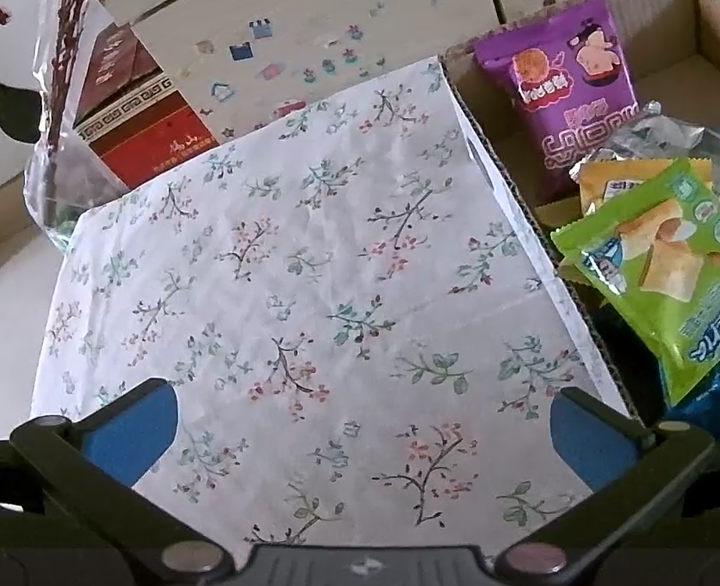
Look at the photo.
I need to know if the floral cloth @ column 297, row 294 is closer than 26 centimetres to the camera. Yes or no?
No

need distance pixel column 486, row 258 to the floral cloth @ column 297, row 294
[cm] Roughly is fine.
12

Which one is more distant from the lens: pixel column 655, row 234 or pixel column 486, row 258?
pixel column 486, row 258

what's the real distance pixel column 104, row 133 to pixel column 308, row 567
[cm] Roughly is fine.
68

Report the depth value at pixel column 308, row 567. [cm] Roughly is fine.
6

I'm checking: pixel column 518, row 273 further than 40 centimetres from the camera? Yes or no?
No

